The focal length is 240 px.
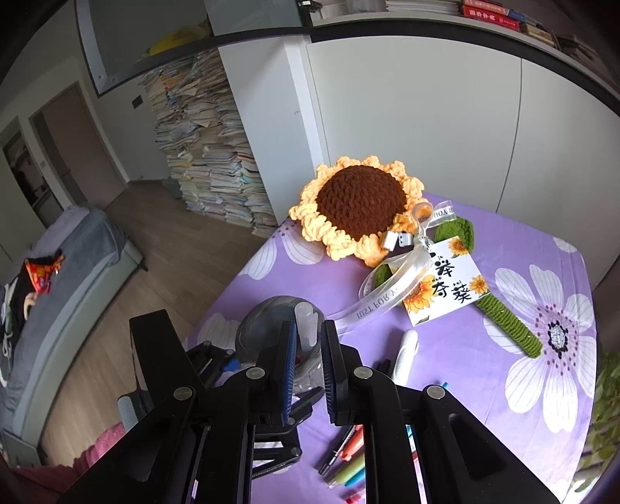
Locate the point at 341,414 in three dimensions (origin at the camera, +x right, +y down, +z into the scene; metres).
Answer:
(0.011, 0.051, 0.069)

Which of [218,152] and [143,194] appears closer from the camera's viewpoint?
[218,152]

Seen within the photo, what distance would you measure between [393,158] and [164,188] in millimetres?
2326

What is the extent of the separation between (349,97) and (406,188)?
1.173 ft

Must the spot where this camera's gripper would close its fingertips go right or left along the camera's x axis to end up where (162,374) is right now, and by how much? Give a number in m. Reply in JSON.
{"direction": "left", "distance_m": 0.072}

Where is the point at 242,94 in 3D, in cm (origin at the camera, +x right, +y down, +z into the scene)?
(-19.3, -50.3, 55.4)

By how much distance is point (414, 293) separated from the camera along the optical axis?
250mm

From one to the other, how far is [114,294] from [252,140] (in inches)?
46.19

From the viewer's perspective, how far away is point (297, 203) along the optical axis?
0.818 meters

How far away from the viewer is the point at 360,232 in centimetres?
30.7

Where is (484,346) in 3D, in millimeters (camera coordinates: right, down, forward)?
(204, 95, 209)

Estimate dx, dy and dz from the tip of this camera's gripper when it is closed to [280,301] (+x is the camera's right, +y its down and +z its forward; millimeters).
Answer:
(-23, -7, 64)

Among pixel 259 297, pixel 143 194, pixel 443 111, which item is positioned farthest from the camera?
pixel 143 194

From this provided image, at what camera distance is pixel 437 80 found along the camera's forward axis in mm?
350

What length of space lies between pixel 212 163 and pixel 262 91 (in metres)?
0.599

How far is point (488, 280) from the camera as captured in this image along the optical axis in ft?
0.850

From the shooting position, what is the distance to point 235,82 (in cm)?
52.8

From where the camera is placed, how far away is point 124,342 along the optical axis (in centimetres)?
92.3

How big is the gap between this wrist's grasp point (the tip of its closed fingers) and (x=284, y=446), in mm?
100

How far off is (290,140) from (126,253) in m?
1.110

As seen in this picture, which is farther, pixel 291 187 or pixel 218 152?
pixel 218 152

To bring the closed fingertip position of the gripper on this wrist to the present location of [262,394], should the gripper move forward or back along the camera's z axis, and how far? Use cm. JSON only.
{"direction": "back", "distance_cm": 5.4}

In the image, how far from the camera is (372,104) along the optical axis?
0.484 m

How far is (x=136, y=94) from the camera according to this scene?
128.3 cm

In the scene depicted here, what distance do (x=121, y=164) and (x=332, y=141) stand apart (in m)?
3.555

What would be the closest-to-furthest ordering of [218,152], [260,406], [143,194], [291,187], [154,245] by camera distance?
[260,406] → [291,187] → [218,152] → [154,245] → [143,194]

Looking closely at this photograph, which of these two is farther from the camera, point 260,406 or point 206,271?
point 206,271
